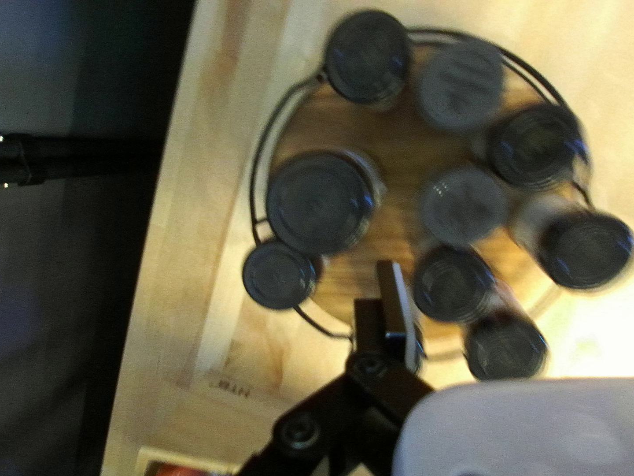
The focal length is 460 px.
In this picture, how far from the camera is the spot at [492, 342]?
about 9.8 in

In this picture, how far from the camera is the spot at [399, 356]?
about 4.3 in

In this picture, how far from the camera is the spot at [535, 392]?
about 3.0 in

